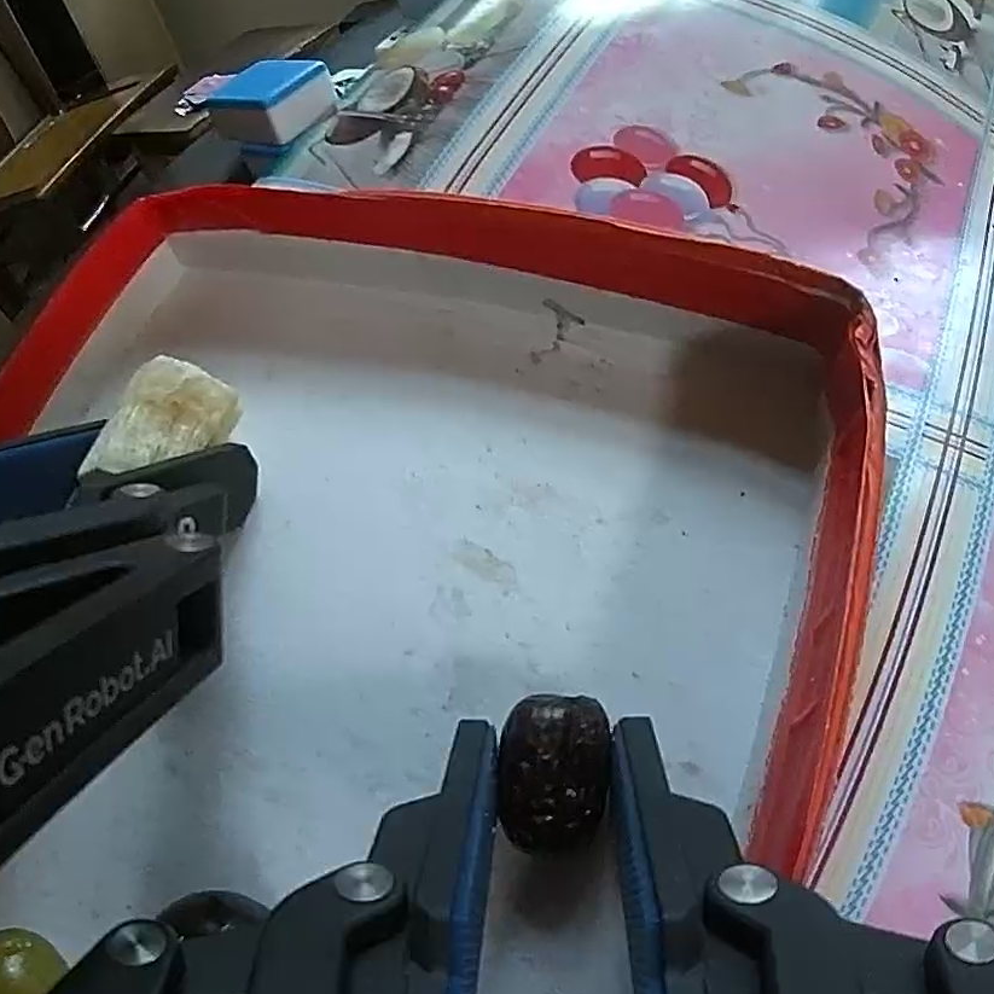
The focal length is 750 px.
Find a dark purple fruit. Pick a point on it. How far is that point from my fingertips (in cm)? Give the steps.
Where the fingertips would meet: pixel (555, 763), depth ≈ 12.9 cm
Dark purple fruit: pixel (553, 762), depth ≈ 11.2 cm
Forward = object depth - fingertip depth = 11.2 - 12.9 = -1.7 cm
Right of the fingertips ≈ 0.0 cm
Down from the fingertips ≈ -0.5 cm
Straight-line distance = √(forward² + right² + down²) = √((-1.7)² + 0.0² + (-0.5)²) = 1.8 cm
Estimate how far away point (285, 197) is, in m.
0.167
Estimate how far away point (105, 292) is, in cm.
17.7
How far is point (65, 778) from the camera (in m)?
0.063
